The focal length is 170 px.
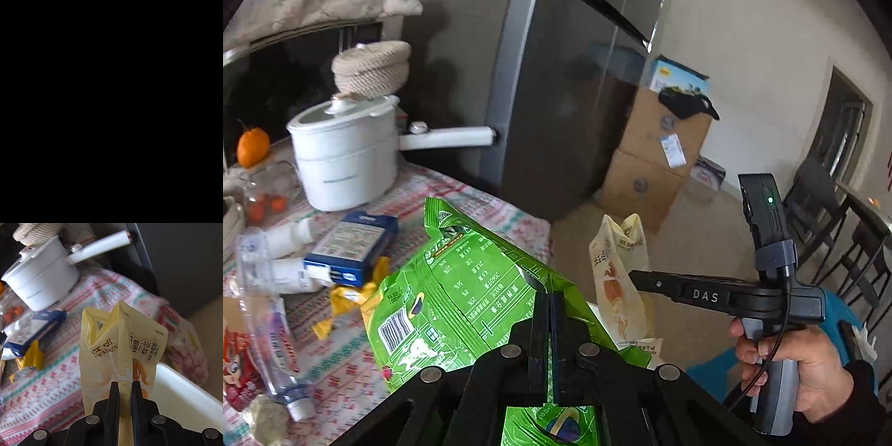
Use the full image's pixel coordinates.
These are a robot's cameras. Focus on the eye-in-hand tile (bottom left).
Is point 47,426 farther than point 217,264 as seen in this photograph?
No

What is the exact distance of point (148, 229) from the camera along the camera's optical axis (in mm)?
392

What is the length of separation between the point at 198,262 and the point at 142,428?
60.4cm

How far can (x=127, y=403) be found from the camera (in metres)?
0.088

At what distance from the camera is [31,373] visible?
0.368 m

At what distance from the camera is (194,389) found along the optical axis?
0.243 metres

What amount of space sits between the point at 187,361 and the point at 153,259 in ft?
0.988

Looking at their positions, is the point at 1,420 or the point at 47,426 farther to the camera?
the point at 1,420

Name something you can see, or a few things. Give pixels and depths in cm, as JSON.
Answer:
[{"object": "yellow pouch", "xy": [124, 344], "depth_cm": 9.3}]

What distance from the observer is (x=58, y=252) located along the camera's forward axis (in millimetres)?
462

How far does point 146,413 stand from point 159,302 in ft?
0.854

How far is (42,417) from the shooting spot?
272 millimetres

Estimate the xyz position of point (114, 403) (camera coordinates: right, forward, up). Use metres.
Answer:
(0.001, 0.076, -0.033)

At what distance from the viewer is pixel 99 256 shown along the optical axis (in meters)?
0.778

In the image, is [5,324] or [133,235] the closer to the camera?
[133,235]

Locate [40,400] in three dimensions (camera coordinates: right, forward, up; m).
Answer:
(-0.145, 0.301, -0.130)

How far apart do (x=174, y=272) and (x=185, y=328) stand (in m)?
0.234

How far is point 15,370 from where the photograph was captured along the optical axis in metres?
0.406
